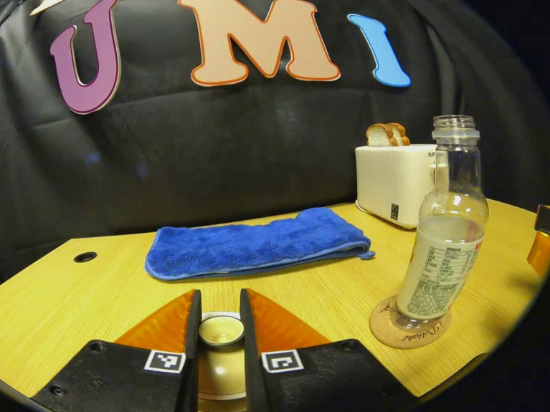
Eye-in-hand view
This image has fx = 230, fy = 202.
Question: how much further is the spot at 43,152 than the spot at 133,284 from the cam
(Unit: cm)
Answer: 6

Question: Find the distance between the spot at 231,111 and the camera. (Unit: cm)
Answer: 42

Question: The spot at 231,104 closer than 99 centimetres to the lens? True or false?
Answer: True.

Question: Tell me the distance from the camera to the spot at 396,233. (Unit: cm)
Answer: 38

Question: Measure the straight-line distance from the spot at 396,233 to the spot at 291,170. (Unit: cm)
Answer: 27

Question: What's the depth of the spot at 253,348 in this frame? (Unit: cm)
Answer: 8

